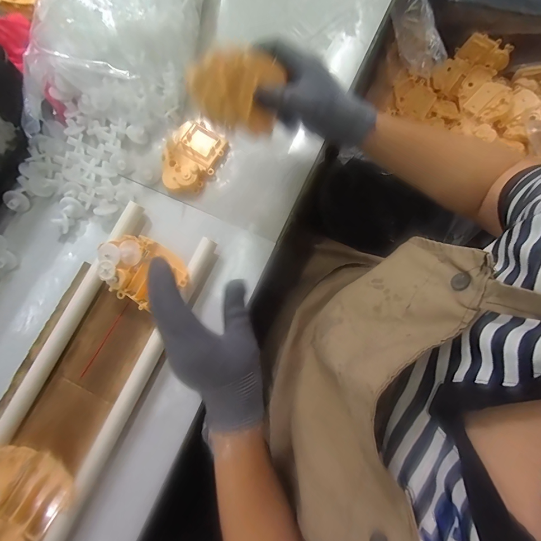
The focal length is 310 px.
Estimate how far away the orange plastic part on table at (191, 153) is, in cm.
40.7
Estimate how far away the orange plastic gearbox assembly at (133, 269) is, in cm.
35.5
